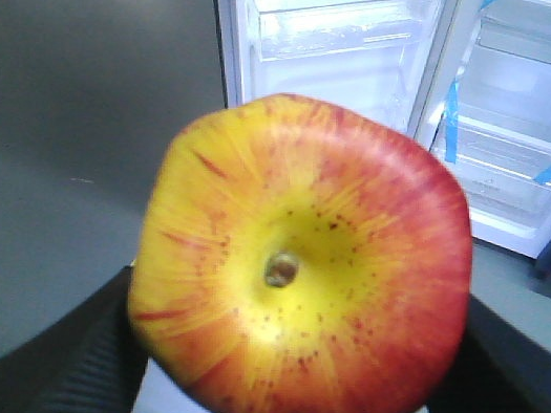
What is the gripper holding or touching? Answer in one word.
Apple
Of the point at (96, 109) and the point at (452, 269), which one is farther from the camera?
point at (96, 109)
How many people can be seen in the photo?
None
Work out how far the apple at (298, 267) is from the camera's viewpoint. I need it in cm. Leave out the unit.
10.2
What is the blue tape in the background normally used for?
Holding or sealing things
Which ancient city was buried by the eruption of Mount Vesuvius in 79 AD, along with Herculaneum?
Pompeii
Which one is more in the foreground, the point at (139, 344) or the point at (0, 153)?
point at (139, 344)
